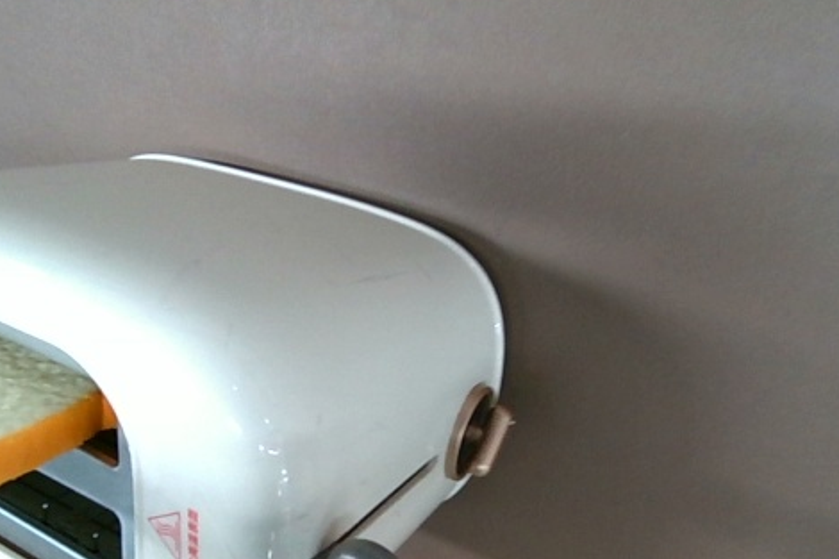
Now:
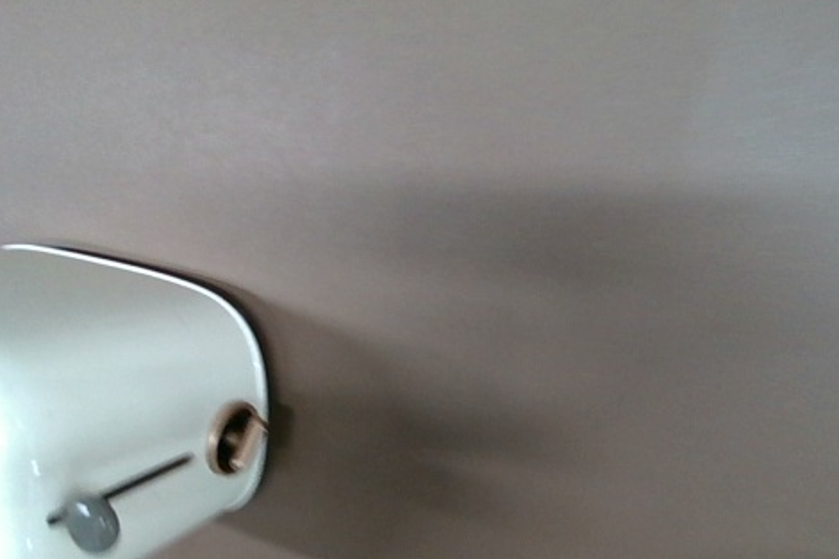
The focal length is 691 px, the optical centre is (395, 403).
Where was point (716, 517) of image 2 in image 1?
out of view
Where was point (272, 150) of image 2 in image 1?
[552, 42]
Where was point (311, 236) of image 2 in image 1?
[594, 167]
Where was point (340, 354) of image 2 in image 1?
[609, 328]
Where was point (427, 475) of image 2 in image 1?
[710, 492]
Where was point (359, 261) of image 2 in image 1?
[665, 207]
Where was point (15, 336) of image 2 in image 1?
[250, 297]
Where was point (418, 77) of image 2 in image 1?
out of view
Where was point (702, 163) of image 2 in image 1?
out of view
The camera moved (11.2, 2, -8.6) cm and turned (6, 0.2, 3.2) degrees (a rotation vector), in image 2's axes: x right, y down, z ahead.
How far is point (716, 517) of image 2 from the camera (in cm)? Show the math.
Match in image 1: out of view, so can't triangulate
Depth by eye ≈ 29.6 cm
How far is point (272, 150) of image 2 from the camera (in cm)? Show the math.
Match in image 1: (552, 42)
Lens distortion: small
Corrected for the turn = (552, 42) rotated by (-6, -0.2, -3.2) degrees = (525, 122)
Disparity in x = 525 - 272 = 253 px
Pixels from centre = 525 - 395 = 130 px
Depth = (focal length × move right - pixels from centre × move ahead) / disparity = (691 × 11.2 - 130 × (-8.6)) / 253 = (7739.2 - (-1118)) / 253 = 8857.2 / 253 = 35.0 cm
